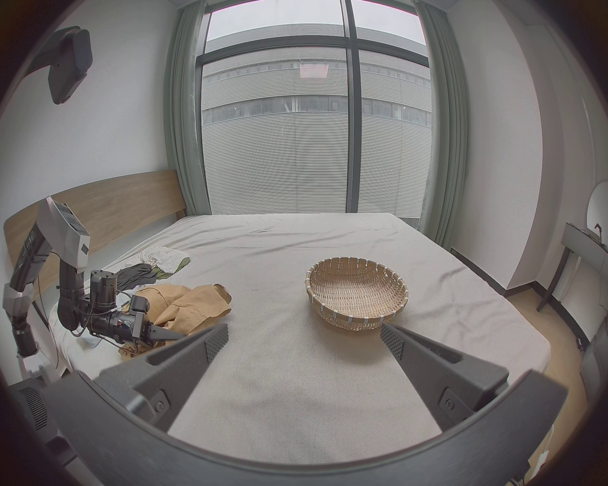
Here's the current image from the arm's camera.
pixel (174, 124) range from camera (cm):
101.3
pixel (439, 159) → pixel (211, 280) length (cm):
180.3
pixel (284, 351) depth value (cm):
31.6
